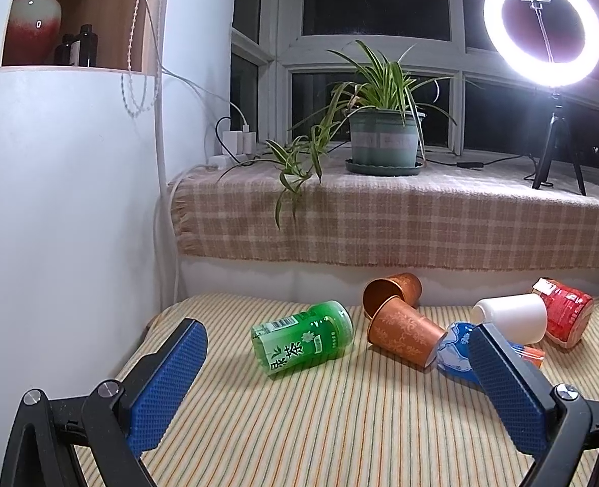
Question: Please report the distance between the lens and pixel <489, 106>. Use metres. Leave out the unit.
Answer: 0.996

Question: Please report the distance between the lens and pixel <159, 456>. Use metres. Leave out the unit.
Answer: 0.235

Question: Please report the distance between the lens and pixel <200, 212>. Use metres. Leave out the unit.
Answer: 0.519

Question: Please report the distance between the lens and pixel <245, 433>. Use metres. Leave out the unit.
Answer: 0.272

